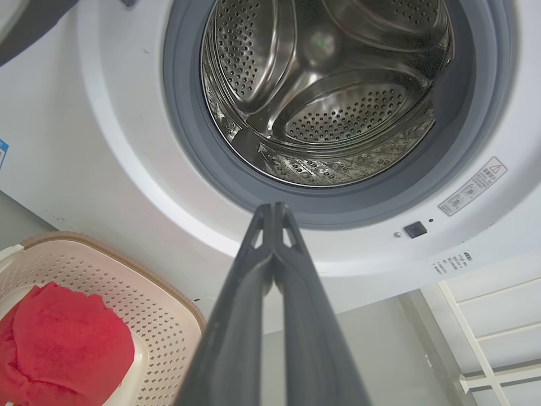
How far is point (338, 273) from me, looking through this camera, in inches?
17 inches

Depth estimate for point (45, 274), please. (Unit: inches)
16 inches

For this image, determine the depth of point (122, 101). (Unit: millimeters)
323 millimeters

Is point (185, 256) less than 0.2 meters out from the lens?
no

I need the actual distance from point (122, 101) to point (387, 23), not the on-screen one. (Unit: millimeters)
519 millimeters

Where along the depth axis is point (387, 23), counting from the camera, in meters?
0.53 meters

